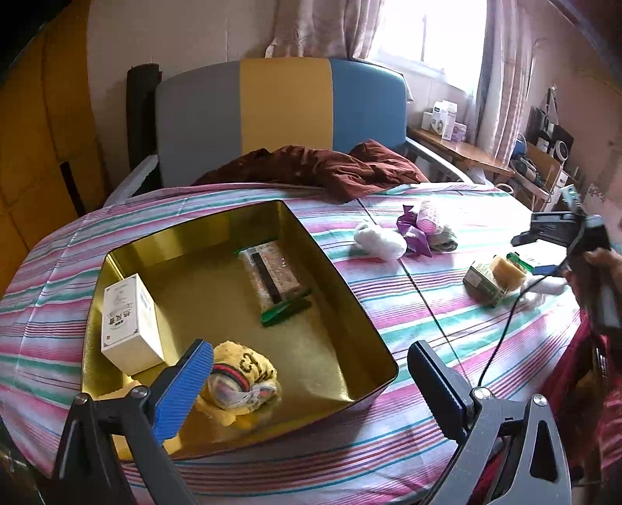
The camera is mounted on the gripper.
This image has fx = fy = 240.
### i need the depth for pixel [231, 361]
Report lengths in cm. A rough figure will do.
16 centimetres.

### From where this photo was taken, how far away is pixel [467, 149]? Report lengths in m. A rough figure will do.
1.01 metres.

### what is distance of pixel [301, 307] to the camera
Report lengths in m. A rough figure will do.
0.27 metres.

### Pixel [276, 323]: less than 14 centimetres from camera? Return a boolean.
False

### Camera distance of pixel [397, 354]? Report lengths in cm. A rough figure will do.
22 centimetres.

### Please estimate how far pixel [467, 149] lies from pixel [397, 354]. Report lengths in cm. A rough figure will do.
138 centimetres.

